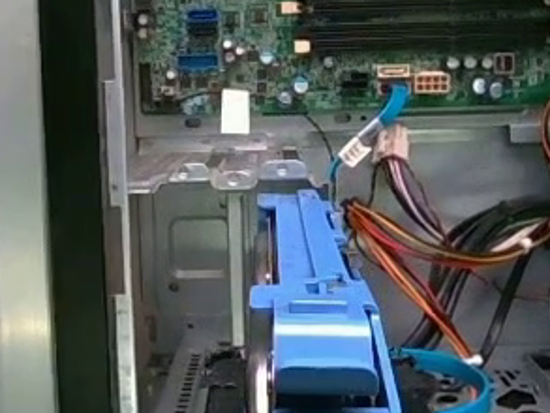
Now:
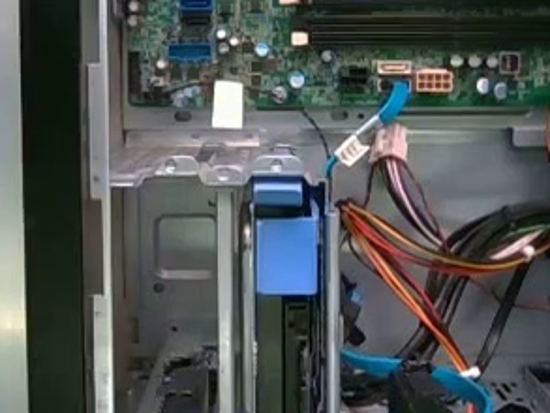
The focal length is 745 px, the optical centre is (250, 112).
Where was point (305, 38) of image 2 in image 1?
[307, 45]
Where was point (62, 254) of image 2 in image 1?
[85, 257]
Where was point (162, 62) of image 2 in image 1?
[171, 73]
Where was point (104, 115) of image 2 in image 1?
[120, 127]
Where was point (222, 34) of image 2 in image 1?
[228, 44]
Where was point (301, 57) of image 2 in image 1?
[304, 63]
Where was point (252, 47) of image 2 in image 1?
[257, 56]
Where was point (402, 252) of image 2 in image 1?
[406, 248]
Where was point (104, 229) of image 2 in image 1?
[123, 234]
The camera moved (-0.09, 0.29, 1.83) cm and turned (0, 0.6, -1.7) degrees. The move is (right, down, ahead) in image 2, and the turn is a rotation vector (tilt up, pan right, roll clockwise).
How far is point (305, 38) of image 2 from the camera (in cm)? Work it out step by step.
Same point in image 1: (307, 45)
Lens distortion: small
With the camera's turn undone = (307, 45) rotated by (0, -0.6, 1.7) degrees = (301, 47)
Shift in y = 47 − 38 = 9 px, too small to triangulate
Estimated depth ≈ 37.4 cm
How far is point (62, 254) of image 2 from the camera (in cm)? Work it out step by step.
Same point in image 1: (85, 257)
Lens distortion: small
With the camera's turn undone = (85, 257) rotated by (0, -0.6, 1.7) degrees = (73, 252)
Shift in x = 73 − 62 = 11 px
Pixels from centre = 73 − 250 = -177 px
Depth = (focal length × move right − pixels from centre × move ahead) ÷ shift = (745 × (-0.09) − (-177) × 1.83) ÷ 11 = (-67.05 − (-323.91)) ÷ 11 = 256.86 ÷ 11 = 23.4 cm
